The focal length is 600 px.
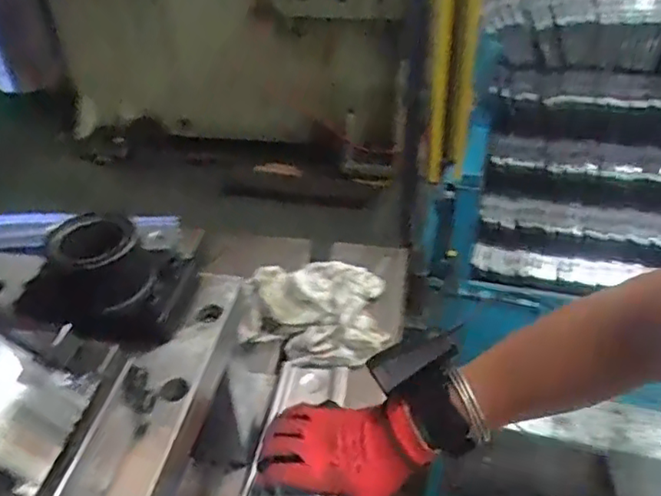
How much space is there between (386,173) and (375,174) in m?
0.098

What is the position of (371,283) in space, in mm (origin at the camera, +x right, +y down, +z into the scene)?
(55, 48, 812)

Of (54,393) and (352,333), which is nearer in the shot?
(54,393)

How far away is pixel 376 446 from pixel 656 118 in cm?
72.0

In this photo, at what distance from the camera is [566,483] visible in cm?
144.5

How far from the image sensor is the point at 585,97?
941 mm

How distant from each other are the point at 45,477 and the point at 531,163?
90.8 centimetres

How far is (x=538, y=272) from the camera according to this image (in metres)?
1.205

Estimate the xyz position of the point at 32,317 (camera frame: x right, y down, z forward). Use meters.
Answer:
(-0.222, 0.052, 0.449)

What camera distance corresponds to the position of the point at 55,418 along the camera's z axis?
0.351 m

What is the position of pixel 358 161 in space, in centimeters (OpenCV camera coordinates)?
(12.9, -40.3, 281.4)

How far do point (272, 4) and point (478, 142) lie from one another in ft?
3.871

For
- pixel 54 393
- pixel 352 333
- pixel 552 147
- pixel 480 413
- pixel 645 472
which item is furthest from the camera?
pixel 645 472

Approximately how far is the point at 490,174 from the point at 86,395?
34.26 inches

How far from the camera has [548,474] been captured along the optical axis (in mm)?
1460

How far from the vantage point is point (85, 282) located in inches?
17.58

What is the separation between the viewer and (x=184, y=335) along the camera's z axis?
0.476 m

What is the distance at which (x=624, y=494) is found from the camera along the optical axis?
1.406 metres

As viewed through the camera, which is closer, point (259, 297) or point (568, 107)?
point (259, 297)

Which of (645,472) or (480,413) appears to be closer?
(480,413)

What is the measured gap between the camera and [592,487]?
4.683 ft

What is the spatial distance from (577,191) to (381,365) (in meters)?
0.707

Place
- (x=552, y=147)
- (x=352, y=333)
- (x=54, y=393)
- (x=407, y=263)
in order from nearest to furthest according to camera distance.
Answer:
(x=54, y=393) < (x=352, y=333) < (x=407, y=263) < (x=552, y=147)
